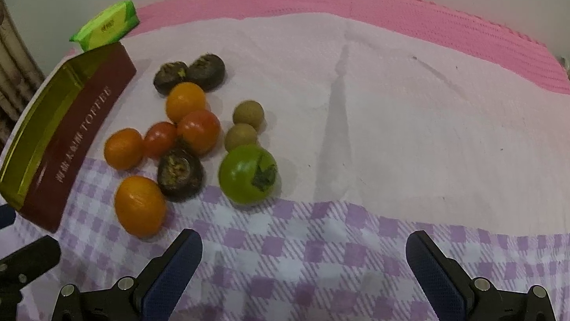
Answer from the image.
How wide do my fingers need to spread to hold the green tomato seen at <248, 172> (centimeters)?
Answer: About 3.3 centimeters across.
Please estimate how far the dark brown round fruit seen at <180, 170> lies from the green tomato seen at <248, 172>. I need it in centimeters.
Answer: Close to 5.2 centimeters.
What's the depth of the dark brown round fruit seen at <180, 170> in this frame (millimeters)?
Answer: Approximately 143 millimeters.
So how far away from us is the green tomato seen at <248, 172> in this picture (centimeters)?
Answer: It's roughly 12.9 centimeters from the lens.
